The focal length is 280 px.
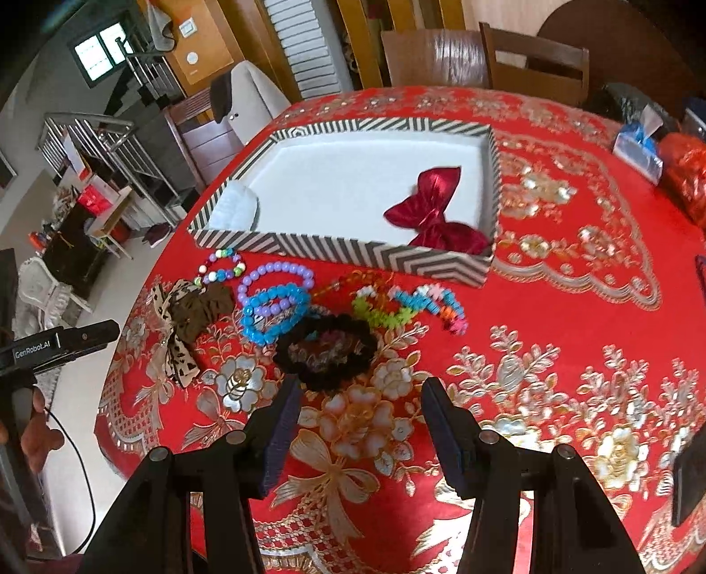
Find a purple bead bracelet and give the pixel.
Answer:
(276, 278)

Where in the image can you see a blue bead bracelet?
[273, 314]

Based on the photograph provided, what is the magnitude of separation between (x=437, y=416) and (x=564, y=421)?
12.7 centimetres

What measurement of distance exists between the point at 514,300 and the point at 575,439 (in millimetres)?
116

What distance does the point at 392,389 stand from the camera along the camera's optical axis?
0.174 m

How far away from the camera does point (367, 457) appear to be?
15.2 centimetres

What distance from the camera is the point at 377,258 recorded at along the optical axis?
8.37 inches

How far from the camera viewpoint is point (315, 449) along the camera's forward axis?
0.530 ft

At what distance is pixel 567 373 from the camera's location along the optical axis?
145mm

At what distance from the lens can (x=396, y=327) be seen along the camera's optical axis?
0.648 ft

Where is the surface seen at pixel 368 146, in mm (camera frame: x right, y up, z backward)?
(20, 194, -345)

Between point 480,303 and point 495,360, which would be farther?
point 480,303

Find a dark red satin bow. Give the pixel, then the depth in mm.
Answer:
(436, 211), 217 mm

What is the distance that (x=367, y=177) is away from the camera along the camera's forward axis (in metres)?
0.303

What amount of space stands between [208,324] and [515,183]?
1.173 ft

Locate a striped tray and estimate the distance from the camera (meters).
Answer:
(354, 251), 0.215 meters

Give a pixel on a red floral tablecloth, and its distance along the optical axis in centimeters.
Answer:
(554, 309), 17.3 centimeters

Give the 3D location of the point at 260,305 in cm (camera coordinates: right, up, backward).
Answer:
(-8.1, -1.5, -22.9)

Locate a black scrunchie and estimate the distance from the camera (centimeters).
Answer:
(327, 349), 18.7 centimeters

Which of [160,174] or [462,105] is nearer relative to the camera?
[462,105]

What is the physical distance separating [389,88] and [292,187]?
41.2 centimetres

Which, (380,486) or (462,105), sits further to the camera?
(462,105)

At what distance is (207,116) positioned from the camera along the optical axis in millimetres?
766
